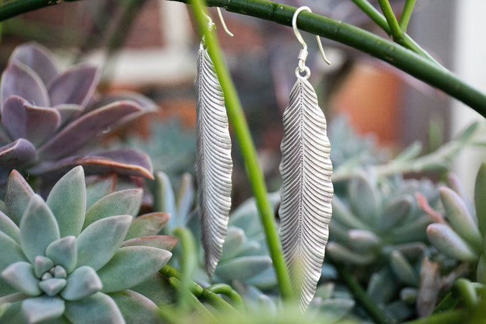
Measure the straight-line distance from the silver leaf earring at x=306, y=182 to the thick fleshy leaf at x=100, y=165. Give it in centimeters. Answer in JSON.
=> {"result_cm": 5.9}
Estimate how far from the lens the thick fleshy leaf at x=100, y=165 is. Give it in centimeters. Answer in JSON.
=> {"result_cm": 17.8}
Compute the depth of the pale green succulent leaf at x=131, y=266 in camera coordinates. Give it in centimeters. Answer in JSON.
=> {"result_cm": 15.5}
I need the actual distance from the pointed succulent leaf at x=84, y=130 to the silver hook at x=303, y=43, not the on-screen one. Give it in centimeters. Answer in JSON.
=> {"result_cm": 7.0}
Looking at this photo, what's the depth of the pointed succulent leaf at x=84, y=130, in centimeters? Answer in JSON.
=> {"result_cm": 18.5}
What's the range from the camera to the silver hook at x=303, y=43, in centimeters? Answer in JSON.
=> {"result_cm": 15.4}
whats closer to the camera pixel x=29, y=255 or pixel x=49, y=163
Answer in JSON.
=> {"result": "pixel x=29, y=255"}
